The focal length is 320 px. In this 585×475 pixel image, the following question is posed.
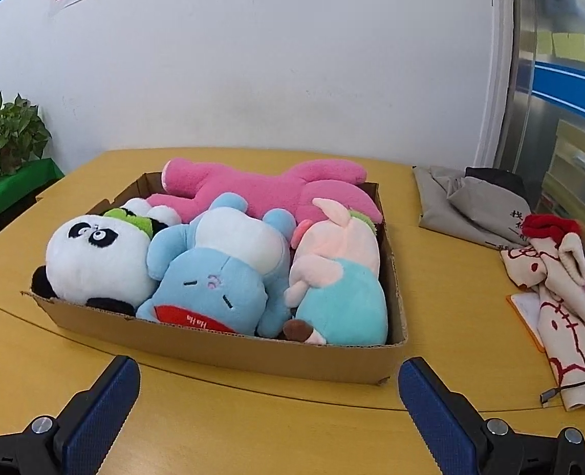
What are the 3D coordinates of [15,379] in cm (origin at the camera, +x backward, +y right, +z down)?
(-25.5, -35.5, 17.4)

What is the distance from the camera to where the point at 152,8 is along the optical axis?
727mm

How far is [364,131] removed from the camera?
2.914 feet

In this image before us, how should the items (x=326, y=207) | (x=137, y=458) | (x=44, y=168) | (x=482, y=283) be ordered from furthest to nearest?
(x=44, y=168) > (x=482, y=283) > (x=326, y=207) > (x=137, y=458)

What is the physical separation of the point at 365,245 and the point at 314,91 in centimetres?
67.8

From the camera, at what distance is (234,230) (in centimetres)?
33.4

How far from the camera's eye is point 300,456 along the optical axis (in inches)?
9.39

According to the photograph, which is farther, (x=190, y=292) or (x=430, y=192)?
(x=430, y=192)

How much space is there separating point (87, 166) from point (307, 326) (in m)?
1.009

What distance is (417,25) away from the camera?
26.98 inches

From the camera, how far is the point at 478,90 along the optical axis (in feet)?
2.453

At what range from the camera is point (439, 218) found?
0.576 m

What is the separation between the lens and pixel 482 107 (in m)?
0.771

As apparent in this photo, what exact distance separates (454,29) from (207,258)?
2.971 ft

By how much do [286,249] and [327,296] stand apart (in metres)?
0.098

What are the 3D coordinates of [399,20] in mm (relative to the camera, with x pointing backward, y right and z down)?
(-689, 306, -607)

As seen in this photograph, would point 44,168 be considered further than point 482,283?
Yes

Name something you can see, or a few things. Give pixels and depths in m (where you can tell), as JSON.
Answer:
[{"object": "red-and-cream toy", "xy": [565, 293]}, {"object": "grey bag", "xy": [469, 200], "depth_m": 0.580}]
